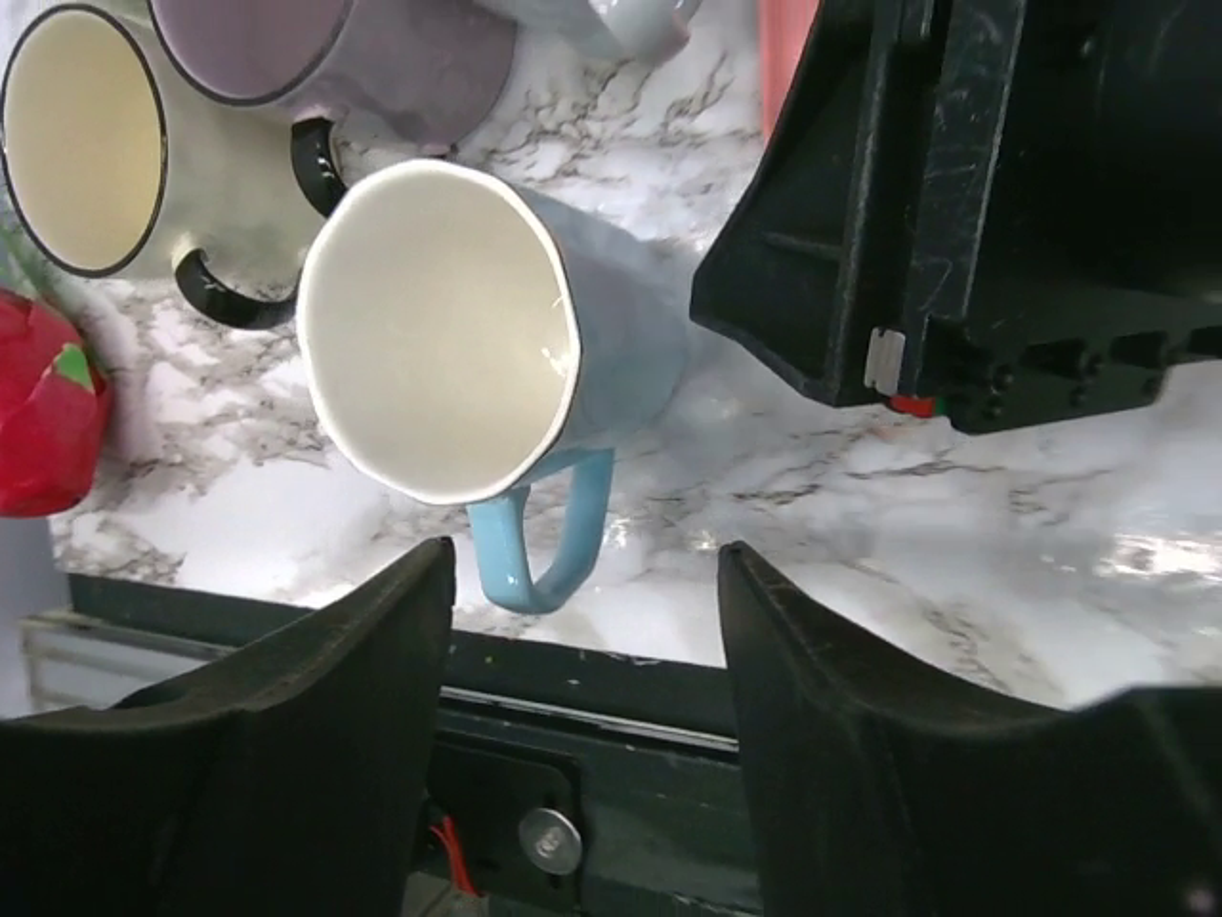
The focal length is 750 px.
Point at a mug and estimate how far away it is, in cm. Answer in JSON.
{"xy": [472, 276], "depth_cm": 20.6}
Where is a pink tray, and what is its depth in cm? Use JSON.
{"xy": [778, 56], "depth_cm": 23.5}
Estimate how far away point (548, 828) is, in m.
0.324
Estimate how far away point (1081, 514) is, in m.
0.227
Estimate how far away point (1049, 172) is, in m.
0.092
